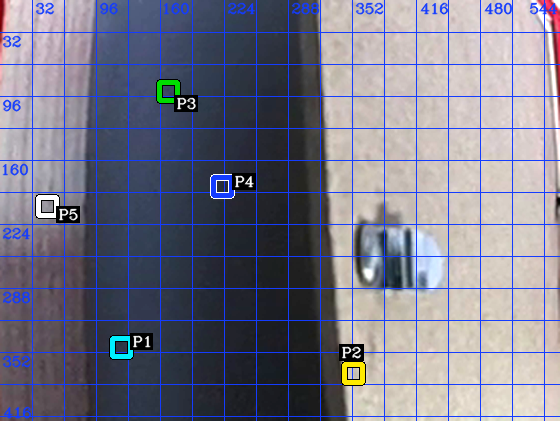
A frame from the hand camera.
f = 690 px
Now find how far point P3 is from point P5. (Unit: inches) 1.6
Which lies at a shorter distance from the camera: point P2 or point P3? point P2
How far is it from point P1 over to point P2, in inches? 2.2
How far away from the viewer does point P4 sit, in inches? 5.6
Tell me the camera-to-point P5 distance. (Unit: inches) 3.8
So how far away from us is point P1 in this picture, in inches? 4.5
